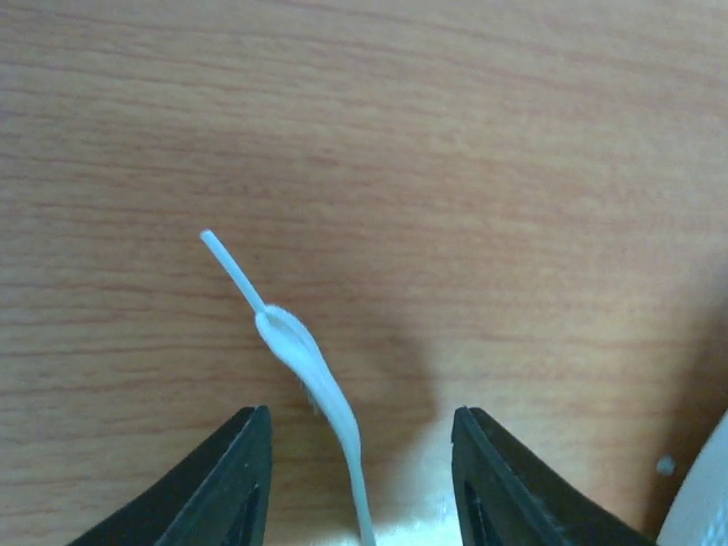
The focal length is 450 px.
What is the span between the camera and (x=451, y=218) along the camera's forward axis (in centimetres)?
10.7

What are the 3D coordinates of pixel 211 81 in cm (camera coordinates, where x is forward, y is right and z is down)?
(9.7, -3.3, -4.3)

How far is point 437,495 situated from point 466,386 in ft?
0.089

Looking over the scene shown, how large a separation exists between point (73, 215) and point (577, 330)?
12.0 cm

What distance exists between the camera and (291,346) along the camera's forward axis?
9.8cm

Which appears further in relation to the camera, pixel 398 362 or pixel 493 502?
pixel 398 362

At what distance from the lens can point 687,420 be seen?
0.391 ft

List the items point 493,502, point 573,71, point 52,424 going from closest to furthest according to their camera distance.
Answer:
point 493,502, point 52,424, point 573,71

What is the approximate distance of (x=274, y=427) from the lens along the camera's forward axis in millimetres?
99

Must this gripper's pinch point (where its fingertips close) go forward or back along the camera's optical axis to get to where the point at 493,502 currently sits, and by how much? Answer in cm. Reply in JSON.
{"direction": "back", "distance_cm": 2.8}

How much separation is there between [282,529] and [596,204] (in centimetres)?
11.0

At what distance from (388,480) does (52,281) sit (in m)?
0.085

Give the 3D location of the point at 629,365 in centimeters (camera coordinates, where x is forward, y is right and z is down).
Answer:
(11.6, 7.1, 2.4)

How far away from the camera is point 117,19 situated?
9.4 centimetres

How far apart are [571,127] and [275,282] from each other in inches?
3.32

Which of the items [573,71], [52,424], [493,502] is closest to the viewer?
[493,502]

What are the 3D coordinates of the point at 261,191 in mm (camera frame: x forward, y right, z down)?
(99, -22, -19)

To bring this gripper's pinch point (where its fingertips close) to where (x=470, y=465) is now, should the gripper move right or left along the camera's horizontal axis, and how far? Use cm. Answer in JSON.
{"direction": "right", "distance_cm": 1.9}

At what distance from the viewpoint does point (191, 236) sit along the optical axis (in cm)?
9.6

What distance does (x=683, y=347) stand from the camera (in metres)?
0.119

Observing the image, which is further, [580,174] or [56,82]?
[580,174]

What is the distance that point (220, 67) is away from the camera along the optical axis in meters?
0.098

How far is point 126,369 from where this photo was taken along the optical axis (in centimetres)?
9.4

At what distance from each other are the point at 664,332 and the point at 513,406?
0.048 m

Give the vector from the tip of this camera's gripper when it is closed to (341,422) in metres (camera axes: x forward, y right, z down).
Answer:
(0.006, -0.005, -0.001)

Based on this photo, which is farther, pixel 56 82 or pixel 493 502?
pixel 56 82

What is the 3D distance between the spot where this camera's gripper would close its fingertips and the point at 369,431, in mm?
8
